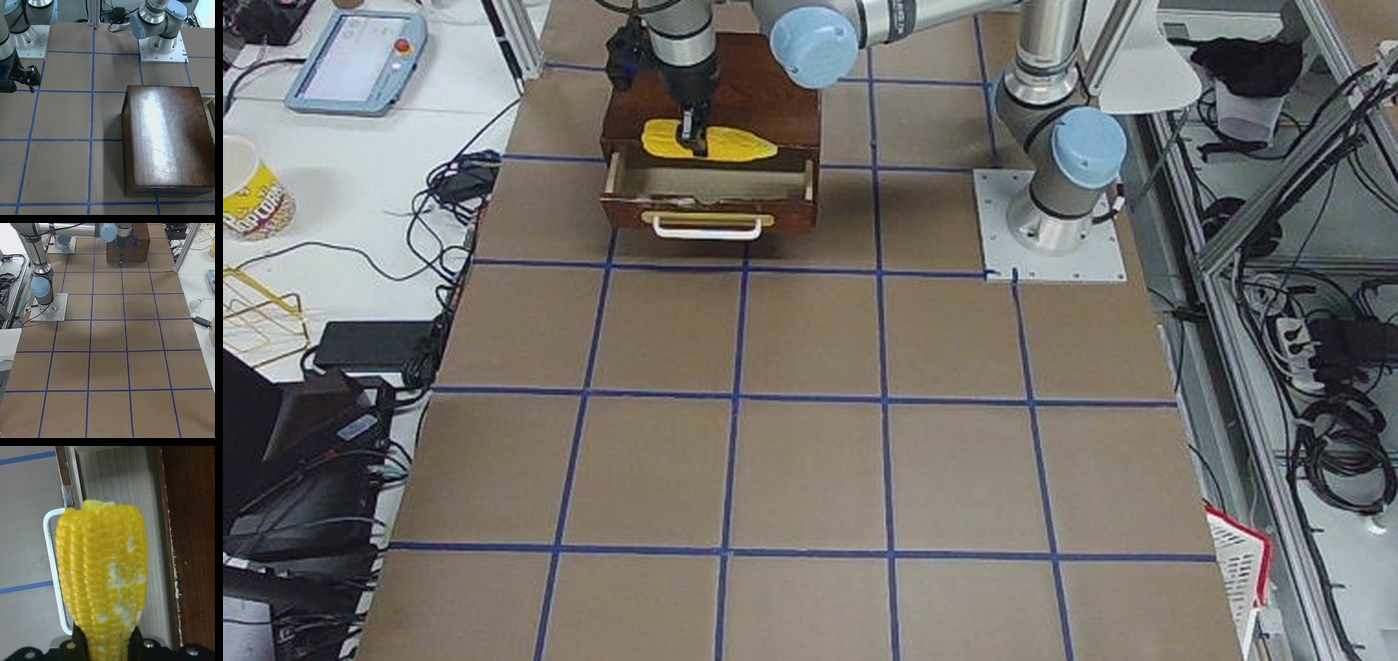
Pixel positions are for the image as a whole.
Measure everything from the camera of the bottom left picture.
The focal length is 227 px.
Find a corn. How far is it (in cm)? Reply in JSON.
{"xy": [101, 583], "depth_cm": 11.3}
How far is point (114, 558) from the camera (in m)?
0.111
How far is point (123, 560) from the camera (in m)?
0.112
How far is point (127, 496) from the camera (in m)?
0.309
